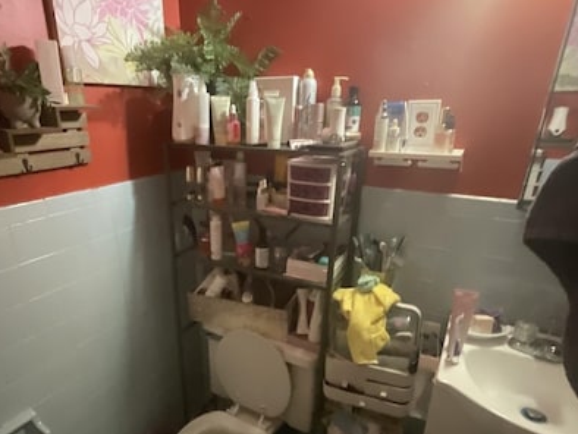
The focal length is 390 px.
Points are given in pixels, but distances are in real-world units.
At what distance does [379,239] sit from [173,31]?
3.50 ft

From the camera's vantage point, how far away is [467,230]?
52.9 inches

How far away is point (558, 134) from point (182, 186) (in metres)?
1.25

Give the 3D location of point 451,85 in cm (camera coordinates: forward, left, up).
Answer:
(128, -48, 38)

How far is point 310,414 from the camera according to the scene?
147cm

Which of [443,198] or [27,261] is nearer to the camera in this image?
[27,261]

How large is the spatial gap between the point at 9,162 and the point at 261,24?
951 mm

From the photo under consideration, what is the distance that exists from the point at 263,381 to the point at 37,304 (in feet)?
2.81

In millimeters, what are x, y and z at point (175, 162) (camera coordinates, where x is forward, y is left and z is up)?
(1618, 476, 220)

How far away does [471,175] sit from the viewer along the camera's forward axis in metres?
1.31

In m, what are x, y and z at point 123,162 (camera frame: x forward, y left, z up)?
(1.36, 0.59, 0.19)

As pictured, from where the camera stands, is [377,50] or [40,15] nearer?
[40,15]

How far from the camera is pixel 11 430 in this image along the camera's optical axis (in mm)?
1023

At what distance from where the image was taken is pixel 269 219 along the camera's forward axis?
4.97 ft

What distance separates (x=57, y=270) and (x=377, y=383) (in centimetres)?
108

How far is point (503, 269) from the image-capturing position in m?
1.32

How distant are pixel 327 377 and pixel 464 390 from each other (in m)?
0.46

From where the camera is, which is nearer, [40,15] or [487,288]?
[40,15]

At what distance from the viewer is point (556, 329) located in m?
1.27

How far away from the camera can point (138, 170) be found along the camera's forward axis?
1.43 metres

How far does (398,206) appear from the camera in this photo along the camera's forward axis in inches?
55.7
